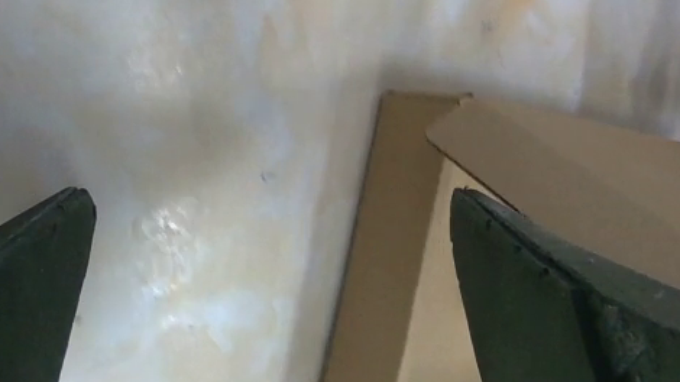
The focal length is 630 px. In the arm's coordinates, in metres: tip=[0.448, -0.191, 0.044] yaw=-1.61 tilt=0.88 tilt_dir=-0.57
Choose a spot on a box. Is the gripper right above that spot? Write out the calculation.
Box: at (592, 197)
Spot straight below the gripper: (216, 183)
Offset right in the picture ≈ 0.071 m
Offset up in the picture ≈ 0.001 m
Picture right, in the arm's axes = (cos(yaw), sin(yaw)) = (cos(-1.61), sin(-1.61)) = (-0.039, -0.999)
Picture up, in the arm's axes = (-sin(yaw), cos(yaw)) = (0.999, -0.039)
Move = offset right × picture right + offset up × picture up = 0.071 × (-0.039, -0.999) + 0.001 × (0.999, -0.039) = (-0.002, -0.071) m
New position = tip + move = (0.448, -0.191) + (-0.002, -0.071) = (0.446, -0.262) m
Length of the move = √((-0.002)² + (-0.071)²) = 0.071 m
Lined up (within 0.02 m)? 0.071 ≥ 0.02, so no
